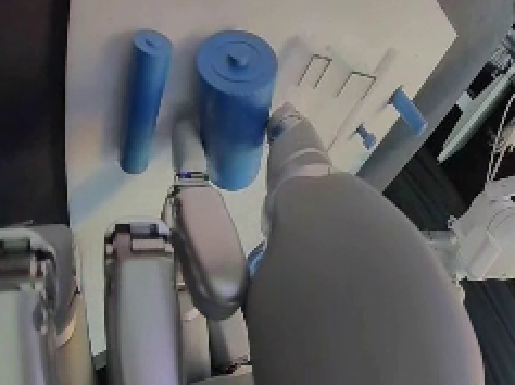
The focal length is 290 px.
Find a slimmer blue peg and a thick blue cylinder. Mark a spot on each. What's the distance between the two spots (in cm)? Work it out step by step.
Slimmer blue peg: pixel (142, 101), depth ≈ 9.8 cm
Thick blue cylinder: pixel (235, 107), depth ≈ 10.5 cm
Gap in the image plane ≈ 3.3 cm
Depth gap = 10.5 − 9.8 = 0.7 cm
Total distance = √(gap in the image plane² + depth gap²) = √(3.3² + 0.7²) = 3.4 cm
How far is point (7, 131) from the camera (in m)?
0.086
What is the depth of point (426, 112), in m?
0.458
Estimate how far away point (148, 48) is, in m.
0.089
